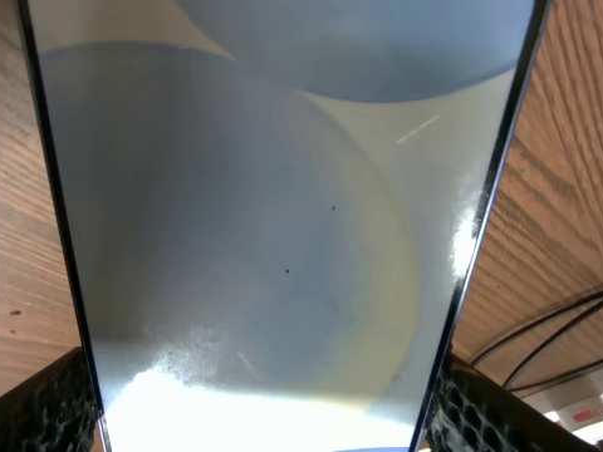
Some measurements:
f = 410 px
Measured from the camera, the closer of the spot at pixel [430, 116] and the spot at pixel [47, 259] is the spot at pixel [430, 116].
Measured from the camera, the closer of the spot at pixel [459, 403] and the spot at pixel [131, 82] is the spot at pixel [131, 82].
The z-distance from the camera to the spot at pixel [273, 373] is 85 millimeters.
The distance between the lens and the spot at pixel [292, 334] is 81 millimeters.
